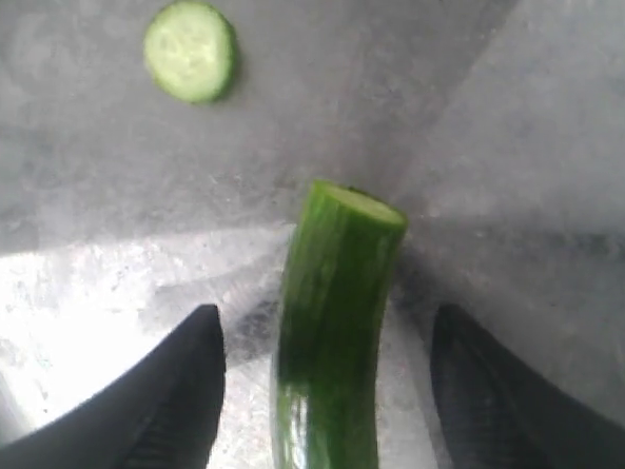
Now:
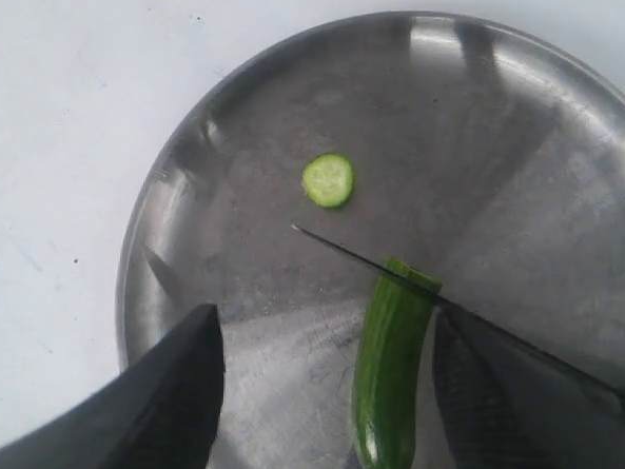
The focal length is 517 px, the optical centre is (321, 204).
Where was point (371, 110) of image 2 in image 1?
out of view
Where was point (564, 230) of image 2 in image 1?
[613, 90]
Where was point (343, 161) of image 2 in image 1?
[207, 14]
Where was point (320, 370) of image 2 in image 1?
hidden
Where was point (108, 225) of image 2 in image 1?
out of view
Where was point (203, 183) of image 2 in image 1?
out of view
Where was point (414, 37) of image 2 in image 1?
out of view
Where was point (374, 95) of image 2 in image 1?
out of view
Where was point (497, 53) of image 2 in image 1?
out of view
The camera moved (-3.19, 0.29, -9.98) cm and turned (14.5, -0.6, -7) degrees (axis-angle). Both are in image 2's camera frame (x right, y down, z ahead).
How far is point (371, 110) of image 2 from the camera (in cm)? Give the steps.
In image 1: out of view, so can't triangulate
Depth by eye ≈ 24.9 cm
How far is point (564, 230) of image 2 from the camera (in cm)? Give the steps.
In image 1: (613, 90)
Lens distortion: small
Corrected for the turn = (613, 90) rotated by (-14.5, 0.6, 7) degrees = (620, 258)
Disparity in x = 620 - 564 = 56 px
Pixels from centre = 620 - 321 = 299 px
Depth = (focal length · move right - pixels from centre · move ahead) / disparity = (517 · (-3.19) - 299 · (-9.98)) / 56 = (-1649.23 - (-2984.02)) / 56 = 1334.79 / 56 = 23.8 cm
